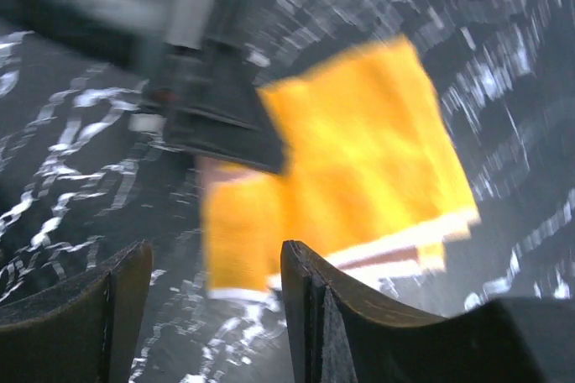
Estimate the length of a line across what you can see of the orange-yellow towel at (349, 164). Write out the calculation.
Actual size ≈ 16.1 cm
Edges: (206, 189), (453, 147)
Size in the image = sqrt((453 - 206)^2 + (189 - 147)^2) = 251 px
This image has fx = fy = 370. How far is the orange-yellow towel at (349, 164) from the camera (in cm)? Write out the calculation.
Distance = focal length * actual size / size in the image = 370 * 16.1 / 251 = 23.7 cm
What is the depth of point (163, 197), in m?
0.282
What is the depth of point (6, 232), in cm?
30.9
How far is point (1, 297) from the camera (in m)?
0.303
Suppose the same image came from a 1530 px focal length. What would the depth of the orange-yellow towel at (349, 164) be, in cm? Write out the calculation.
Distance = focal length * actual size / size in the image = 1530 * 16.1 / 251 = 98.1 cm
